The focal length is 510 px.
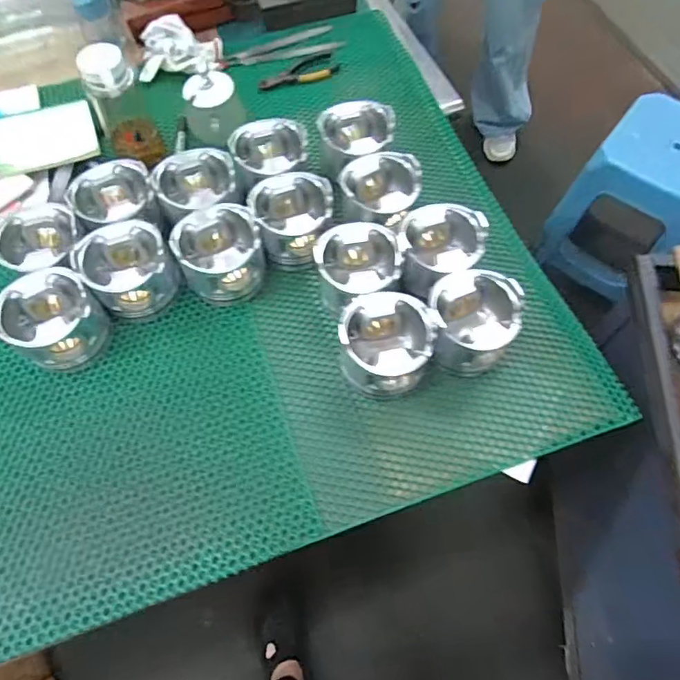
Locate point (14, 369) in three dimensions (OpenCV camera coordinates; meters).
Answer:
(-0.434, 0.039, 0.683)

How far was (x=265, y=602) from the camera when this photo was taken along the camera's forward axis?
3.546 feet

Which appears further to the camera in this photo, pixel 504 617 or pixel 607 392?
pixel 504 617

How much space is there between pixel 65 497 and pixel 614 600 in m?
0.829

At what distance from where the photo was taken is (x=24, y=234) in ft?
2.243

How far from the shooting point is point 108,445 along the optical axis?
0.641 m

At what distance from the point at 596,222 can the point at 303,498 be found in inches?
44.76

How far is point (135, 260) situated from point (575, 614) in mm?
963

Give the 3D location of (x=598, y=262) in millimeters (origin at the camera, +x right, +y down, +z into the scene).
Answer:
(700, -209, 1390)

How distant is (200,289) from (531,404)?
1.577 ft

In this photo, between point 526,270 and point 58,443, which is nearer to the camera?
point 58,443

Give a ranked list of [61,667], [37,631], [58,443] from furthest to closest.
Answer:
1. [61,667]
2. [58,443]
3. [37,631]

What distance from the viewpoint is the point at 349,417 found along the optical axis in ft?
2.162

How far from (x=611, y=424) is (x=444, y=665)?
2.414 feet

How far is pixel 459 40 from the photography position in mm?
1543

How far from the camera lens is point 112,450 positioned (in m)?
0.638

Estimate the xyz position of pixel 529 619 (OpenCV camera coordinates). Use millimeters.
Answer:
(395, 584, 1070)

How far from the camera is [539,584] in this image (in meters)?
1.087

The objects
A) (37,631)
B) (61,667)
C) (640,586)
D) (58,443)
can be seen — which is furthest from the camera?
(61,667)

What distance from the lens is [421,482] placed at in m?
0.630

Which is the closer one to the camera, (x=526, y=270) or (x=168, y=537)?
(x=168, y=537)

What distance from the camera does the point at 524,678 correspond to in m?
1.033

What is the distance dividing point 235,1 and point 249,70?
0.530 ft
